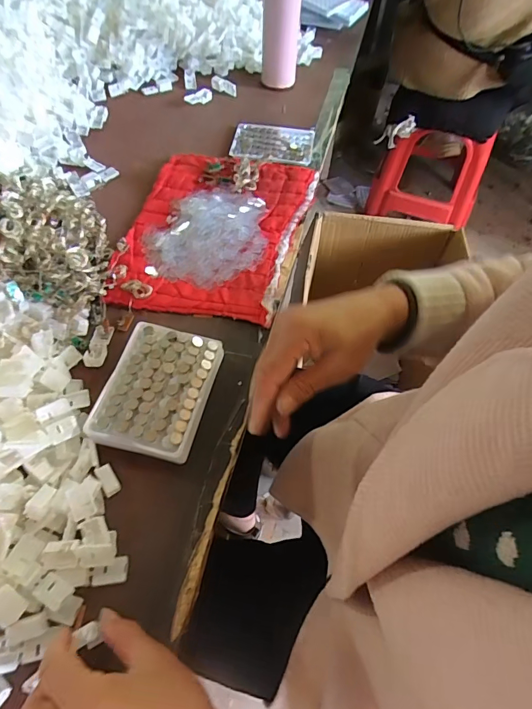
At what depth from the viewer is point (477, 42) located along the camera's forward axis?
3.580 ft

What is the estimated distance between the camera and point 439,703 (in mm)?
196

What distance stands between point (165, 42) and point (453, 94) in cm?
88.2

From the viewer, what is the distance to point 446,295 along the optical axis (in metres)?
0.34

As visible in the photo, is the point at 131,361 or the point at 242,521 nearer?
the point at 131,361

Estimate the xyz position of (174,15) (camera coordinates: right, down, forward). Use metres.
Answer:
(-0.179, -0.662, 0.797)

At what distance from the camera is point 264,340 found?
0.47 m

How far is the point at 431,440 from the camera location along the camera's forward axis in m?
0.22

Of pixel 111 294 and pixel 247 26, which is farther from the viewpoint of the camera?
pixel 247 26

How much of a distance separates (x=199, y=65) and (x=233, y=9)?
18.5cm

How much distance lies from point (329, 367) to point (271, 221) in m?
0.33

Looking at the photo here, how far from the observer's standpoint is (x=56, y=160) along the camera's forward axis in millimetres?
625

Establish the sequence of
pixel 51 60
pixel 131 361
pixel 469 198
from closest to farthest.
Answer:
1. pixel 131 361
2. pixel 51 60
3. pixel 469 198

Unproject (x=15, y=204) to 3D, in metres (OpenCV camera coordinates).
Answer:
(-0.258, -0.154, 0.421)

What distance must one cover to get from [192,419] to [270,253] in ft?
0.85

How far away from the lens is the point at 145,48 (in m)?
0.77

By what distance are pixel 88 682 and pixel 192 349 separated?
27.1 centimetres

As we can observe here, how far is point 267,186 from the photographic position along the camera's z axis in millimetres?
610

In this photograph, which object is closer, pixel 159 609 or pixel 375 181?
pixel 159 609

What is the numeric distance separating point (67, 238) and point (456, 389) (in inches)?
17.28

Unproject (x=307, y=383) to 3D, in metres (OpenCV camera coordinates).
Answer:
(0.032, 0.022, 0.307)

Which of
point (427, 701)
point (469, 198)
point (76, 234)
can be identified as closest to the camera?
point (427, 701)

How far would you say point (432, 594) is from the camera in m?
0.21
